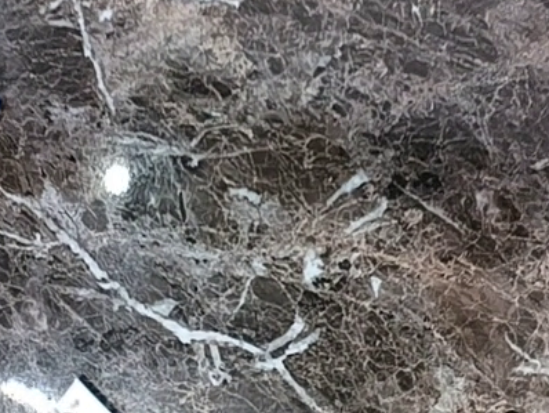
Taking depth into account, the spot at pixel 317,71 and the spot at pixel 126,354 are 17.2 centimetres apart.
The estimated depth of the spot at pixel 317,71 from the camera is 22.8 centimetres.
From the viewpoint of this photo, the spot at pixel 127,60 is 24.3 centimetres away.
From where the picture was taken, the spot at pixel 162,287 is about 22.7 centimetres away.
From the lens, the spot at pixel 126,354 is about 22.6 centimetres away.
